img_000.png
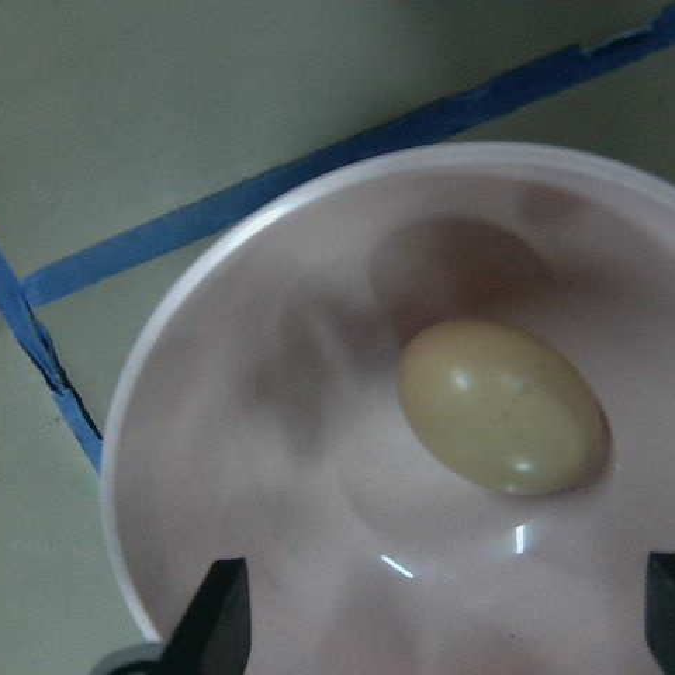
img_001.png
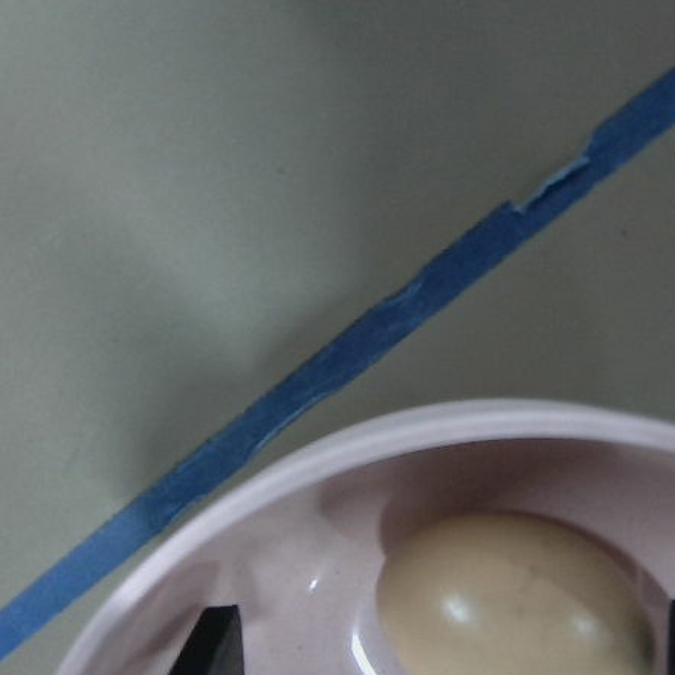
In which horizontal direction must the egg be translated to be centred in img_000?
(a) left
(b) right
a
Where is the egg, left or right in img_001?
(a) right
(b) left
a
